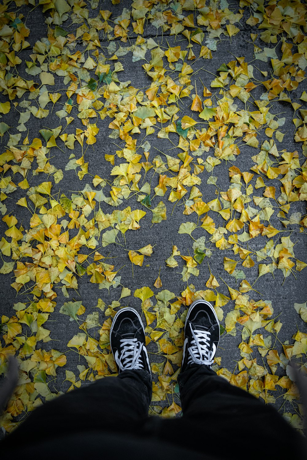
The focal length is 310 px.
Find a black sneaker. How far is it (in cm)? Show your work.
Pixel: (200, 334)
Opposite edges: (197, 364), (204, 300)
Size in pixels = √((204 - 197)² + (364 - 300)²) = 64 px
True size ≈ 19.0 cm
Distance from the camera = focal length · true size / size in pixels = 310 · 19.0 / 64 = 92.0 cm
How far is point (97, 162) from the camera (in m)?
0.95
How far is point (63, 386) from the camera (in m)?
0.93
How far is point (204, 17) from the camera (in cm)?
94.4
